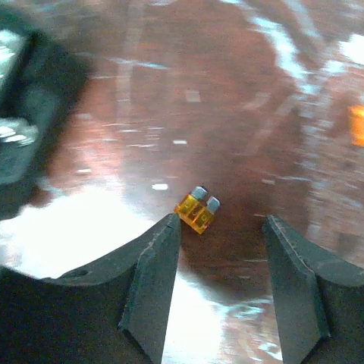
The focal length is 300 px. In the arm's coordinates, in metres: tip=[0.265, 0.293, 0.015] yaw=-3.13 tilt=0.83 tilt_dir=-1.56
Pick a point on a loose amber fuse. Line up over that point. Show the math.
Loose amber fuse: at (197, 211)
Where the gripper would land: (213, 219)
Gap right in the picture ≈ -0.009 m
Gap up in the picture ≈ 0.004 m
Picture right, in the arm's axes = (cos(yaw), sin(yaw)) = (cos(-3.13), sin(-3.13)) = (-1.000, -0.012)
Picture up, in the arm's axes = (-sin(yaw), cos(yaw)) = (0.012, -1.000)
Move = gap right × picture right + gap up × picture up = -0.009 × (-1.000, -0.012) + 0.004 × (0.012, -1.000) = (0.009, -0.004) m
Target = tip + move = (0.265, 0.293) + (0.009, -0.004) = (0.274, 0.289) m
Distance to move = √(0.009² + (-0.004)²) = 0.010 m
Lined up before moving (within 0.02 m)? 0.010 < 0.02, so yes
